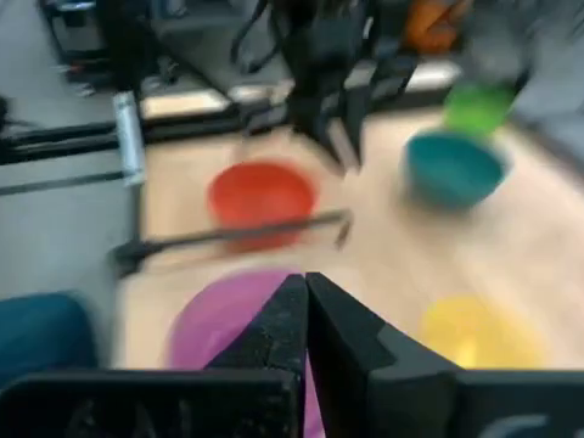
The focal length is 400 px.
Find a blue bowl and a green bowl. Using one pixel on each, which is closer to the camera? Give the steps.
Blue bowl: pixel (458, 169), depth: about 63.7 cm
Green bowl: pixel (478, 104), depth: about 79.5 cm
Depths: 63.7 < 79.5
Answer: blue bowl
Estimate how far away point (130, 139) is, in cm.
66.1
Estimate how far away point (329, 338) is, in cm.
7.8
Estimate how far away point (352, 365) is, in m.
0.06
